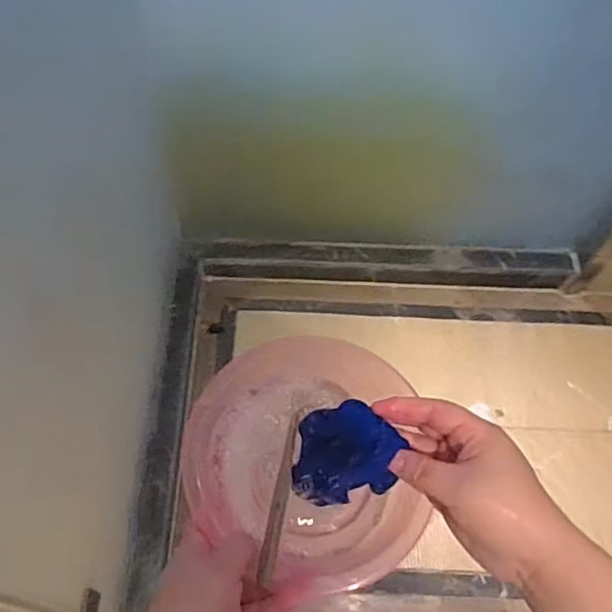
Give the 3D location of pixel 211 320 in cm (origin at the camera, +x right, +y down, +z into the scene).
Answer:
(-27.3, 4.2, 170.3)

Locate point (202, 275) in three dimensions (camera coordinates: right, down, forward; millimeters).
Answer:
(-308, -91, 1757)

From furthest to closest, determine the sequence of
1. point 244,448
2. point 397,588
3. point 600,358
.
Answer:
point 600,358 > point 397,588 > point 244,448

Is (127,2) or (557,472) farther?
(557,472)

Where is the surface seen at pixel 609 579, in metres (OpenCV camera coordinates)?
(0.185, 0.167, 0.376)

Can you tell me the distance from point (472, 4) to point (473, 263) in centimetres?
71.2

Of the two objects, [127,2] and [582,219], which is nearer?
[127,2]

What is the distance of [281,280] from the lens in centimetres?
183.7

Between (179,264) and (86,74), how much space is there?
796mm

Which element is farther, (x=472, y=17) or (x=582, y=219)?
(x=582, y=219)

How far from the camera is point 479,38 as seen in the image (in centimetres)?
153.6

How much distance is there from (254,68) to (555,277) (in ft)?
3.619

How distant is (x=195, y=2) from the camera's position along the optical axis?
148.6 cm

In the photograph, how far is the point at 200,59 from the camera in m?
1.553

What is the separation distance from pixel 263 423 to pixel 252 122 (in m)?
1.342

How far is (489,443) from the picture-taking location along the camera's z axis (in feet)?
1.376

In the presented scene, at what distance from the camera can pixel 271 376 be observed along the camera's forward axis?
1.738 ft

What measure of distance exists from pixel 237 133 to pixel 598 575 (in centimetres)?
151.6

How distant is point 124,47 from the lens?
3.447 ft

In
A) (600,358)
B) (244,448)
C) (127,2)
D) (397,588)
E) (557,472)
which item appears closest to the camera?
(244,448)

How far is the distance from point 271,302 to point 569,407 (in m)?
0.904

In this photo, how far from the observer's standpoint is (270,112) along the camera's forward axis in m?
1.696

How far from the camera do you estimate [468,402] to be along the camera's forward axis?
168.7 centimetres
